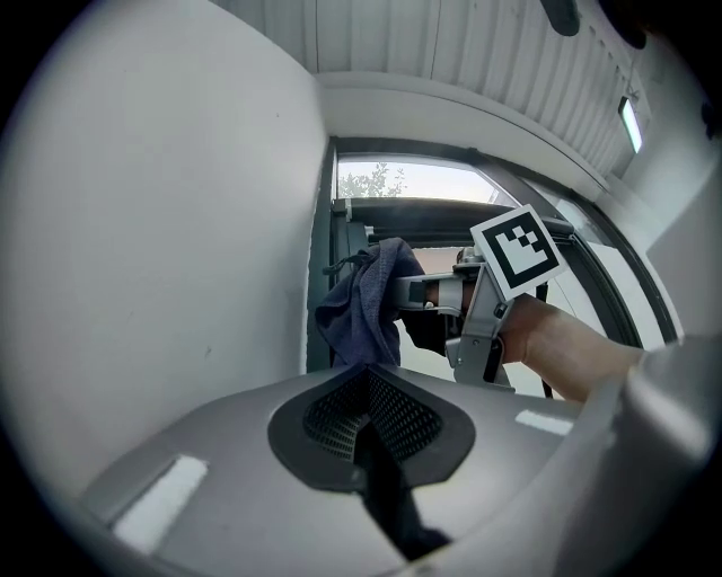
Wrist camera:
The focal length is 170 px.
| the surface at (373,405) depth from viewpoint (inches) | 4 |
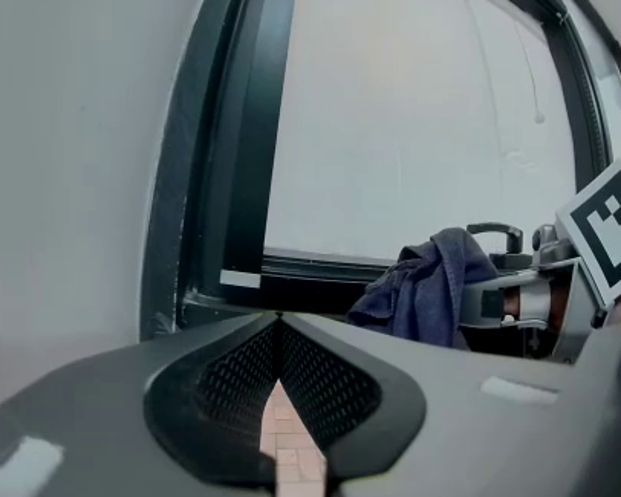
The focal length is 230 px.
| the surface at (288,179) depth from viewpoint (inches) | 11 |
